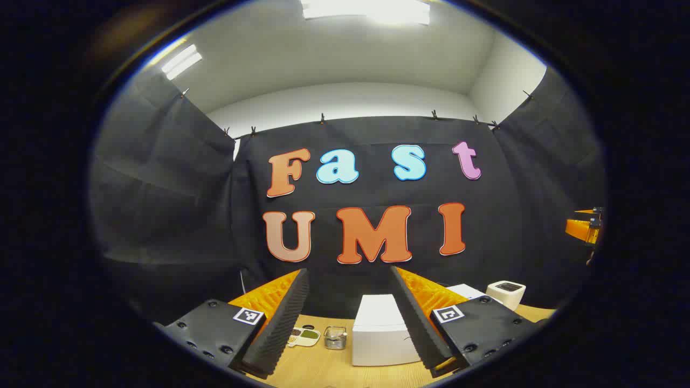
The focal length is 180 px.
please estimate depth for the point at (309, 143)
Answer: 1.023 m
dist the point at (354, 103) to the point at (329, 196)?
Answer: 1.662 m
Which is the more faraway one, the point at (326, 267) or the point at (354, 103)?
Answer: the point at (354, 103)
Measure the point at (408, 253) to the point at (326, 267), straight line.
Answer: 0.403 m
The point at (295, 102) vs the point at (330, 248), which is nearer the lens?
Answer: the point at (330, 248)
